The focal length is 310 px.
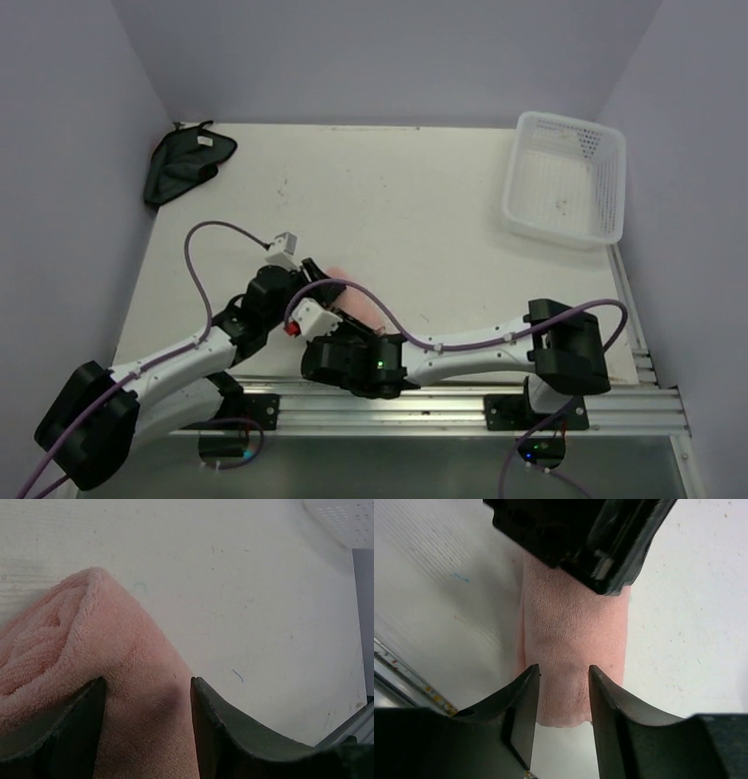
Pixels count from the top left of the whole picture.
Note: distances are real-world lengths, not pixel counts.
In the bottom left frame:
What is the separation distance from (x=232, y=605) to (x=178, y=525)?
0.103 metres

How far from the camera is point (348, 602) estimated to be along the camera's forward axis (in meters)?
0.609

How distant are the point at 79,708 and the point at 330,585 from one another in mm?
541

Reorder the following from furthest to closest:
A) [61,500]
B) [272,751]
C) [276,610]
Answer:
[276,610]
[61,500]
[272,751]

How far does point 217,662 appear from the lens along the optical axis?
31.4 centimetres

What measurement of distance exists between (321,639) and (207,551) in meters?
0.292

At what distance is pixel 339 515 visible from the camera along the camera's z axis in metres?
0.478

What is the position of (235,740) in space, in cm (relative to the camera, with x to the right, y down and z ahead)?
(1.2, 2.5, 7.7)

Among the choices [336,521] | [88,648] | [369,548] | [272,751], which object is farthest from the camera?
[369,548]

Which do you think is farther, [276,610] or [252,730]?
[276,610]

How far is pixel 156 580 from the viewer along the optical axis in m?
0.259

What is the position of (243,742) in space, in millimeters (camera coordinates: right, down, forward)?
(13, 25, 76)

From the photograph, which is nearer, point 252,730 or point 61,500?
point 252,730

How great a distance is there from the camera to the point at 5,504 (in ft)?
0.572

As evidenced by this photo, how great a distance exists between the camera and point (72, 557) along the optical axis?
205 mm

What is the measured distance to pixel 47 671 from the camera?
0.405 ft

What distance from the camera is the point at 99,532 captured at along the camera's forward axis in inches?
8.71

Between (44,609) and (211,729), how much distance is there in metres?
0.108

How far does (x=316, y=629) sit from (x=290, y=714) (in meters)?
0.152

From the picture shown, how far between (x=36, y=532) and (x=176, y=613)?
0.429ft

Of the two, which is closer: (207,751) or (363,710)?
(207,751)

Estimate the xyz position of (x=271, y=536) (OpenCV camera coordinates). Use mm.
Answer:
(109, -133, 408)

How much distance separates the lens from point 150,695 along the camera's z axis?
14.8 cm
